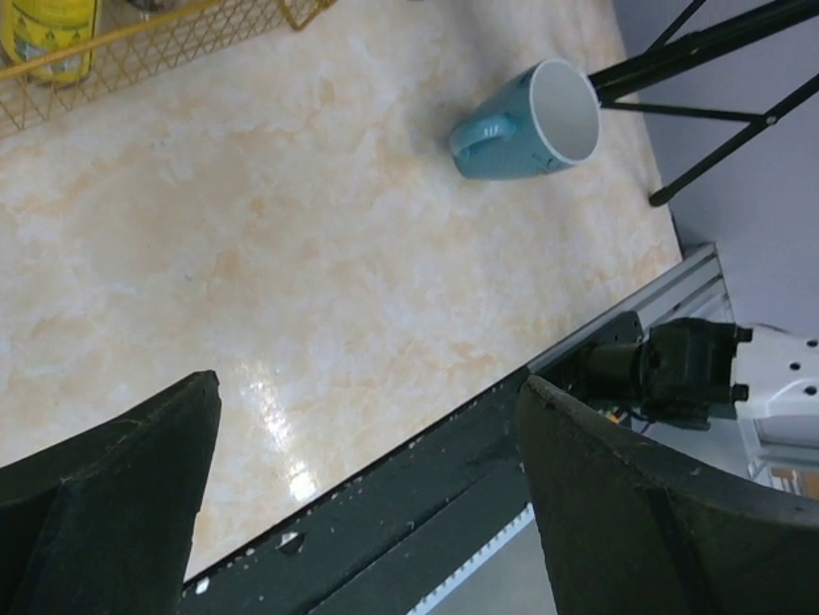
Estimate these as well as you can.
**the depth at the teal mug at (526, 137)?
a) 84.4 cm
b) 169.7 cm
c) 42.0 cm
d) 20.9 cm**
c)

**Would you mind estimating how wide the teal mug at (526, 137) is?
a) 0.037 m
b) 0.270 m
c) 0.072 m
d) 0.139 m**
c)

